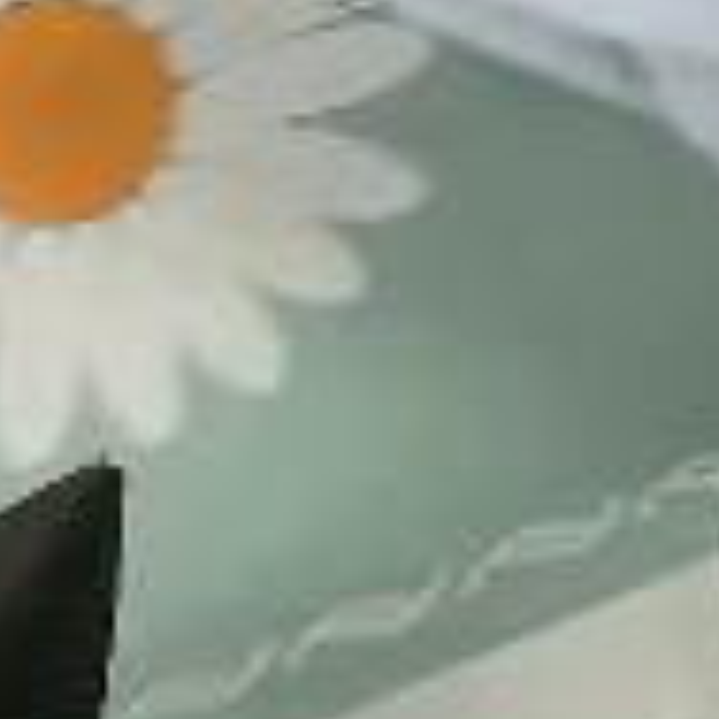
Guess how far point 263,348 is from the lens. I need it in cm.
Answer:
about 31.2cm
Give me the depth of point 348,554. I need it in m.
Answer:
about 0.334m
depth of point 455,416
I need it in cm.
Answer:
about 32.6cm
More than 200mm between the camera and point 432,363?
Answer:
yes
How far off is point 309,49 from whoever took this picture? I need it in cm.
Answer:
about 29.2cm
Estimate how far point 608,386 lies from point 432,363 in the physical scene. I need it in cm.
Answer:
about 3.4cm
